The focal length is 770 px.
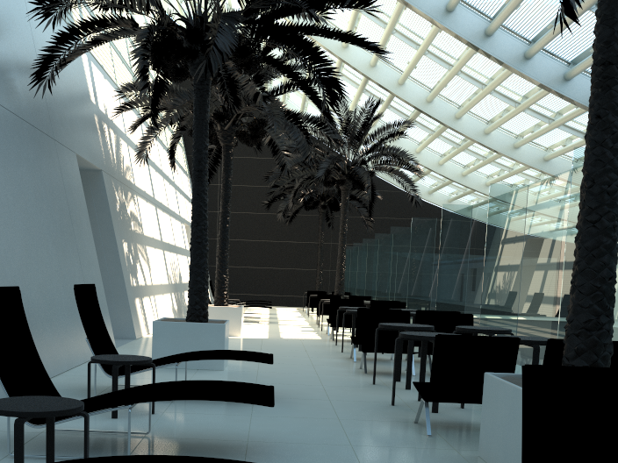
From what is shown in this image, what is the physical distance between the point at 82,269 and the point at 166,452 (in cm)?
673

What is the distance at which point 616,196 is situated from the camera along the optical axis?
5.37 meters

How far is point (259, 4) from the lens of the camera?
417 inches

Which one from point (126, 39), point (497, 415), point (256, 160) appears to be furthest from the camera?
point (256, 160)

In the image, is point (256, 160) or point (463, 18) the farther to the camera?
point (256, 160)

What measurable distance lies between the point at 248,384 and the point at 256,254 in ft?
97.7

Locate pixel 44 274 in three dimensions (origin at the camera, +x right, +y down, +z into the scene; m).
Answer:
(-3.32, 0.53, 9.49)

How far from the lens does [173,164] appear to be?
719 inches

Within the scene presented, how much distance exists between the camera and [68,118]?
1282 centimetres

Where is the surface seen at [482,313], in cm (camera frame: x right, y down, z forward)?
(235, 112, 1051)

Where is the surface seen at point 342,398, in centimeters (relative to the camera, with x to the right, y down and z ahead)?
(38, 183, 830)

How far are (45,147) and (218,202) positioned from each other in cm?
2473

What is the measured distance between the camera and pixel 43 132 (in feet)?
36.3

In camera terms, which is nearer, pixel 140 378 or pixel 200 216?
pixel 140 378

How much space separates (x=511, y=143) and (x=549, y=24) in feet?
25.4

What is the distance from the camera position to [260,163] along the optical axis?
35.9 metres

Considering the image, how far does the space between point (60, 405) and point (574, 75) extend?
15104 mm

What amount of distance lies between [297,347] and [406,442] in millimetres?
8361

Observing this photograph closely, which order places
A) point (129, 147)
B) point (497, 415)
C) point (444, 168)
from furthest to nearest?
point (444, 168) > point (129, 147) > point (497, 415)

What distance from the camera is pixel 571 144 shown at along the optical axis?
2145 cm

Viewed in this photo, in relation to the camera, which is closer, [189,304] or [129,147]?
[189,304]

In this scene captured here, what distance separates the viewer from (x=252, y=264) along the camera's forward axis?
35560mm

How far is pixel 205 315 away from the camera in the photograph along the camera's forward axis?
1090 cm
